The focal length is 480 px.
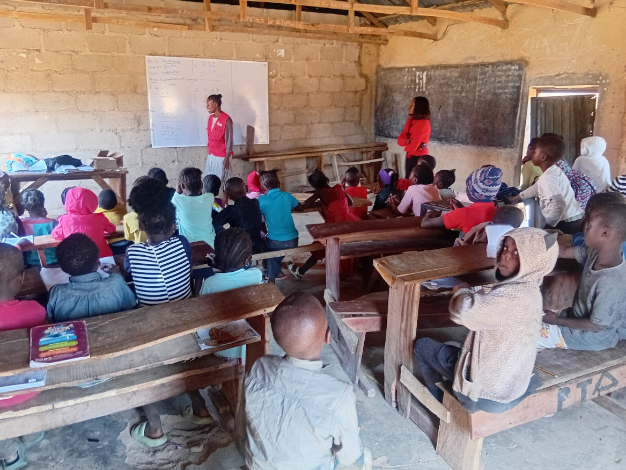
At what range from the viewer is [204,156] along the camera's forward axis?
23.9ft

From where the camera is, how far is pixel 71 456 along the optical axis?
83.6 inches

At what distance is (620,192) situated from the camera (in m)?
3.95

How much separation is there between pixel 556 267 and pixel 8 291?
2864 millimetres

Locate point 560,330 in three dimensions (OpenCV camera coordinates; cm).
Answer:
(115, 44, 220)

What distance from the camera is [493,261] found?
2489mm

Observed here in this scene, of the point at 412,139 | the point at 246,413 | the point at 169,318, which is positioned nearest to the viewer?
the point at 246,413

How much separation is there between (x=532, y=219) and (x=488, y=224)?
1351 mm

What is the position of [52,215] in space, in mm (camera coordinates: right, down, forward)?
(-3532, -269, 6502)

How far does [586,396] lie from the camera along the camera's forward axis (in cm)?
212

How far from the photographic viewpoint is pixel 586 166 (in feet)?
13.4

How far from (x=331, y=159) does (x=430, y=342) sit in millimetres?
6317

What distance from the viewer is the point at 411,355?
7.75 feet

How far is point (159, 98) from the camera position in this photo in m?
6.74

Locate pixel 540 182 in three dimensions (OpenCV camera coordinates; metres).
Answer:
(1.57, -0.36, 3.27)

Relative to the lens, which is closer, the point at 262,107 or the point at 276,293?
the point at 276,293

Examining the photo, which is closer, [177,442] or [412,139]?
[177,442]

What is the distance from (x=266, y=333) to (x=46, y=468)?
1100mm

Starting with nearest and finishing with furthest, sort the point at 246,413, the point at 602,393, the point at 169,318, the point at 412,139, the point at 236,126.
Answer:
the point at 246,413
the point at 169,318
the point at 602,393
the point at 412,139
the point at 236,126

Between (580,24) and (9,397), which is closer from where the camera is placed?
(9,397)

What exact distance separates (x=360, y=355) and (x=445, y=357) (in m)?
0.67

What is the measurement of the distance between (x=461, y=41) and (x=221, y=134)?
3628mm

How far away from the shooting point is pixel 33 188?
4.92m
